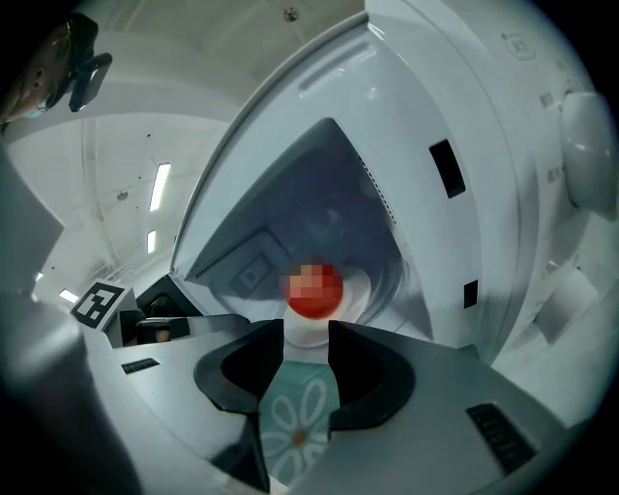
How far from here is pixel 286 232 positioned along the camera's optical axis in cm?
40.2

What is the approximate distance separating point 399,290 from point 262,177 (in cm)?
18.6

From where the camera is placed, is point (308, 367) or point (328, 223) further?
point (328, 223)

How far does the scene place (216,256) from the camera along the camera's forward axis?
254 mm

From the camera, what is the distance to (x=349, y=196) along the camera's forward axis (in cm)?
29.9

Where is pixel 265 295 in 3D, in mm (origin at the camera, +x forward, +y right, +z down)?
(331, -101, 109)

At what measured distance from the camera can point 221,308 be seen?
225 mm

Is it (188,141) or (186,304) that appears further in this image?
(188,141)

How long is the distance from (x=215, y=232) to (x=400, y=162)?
0.414 feet

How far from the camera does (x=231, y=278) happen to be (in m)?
0.29

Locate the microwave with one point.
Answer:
(484, 174)

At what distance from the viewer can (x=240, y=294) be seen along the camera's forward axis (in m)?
0.29

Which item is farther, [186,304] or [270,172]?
[186,304]

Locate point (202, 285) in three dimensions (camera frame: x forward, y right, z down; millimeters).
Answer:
(215, -180, 62)

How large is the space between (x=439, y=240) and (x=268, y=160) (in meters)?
0.09

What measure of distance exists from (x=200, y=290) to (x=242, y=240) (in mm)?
148

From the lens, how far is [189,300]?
19.7 centimetres

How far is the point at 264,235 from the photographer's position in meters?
0.39
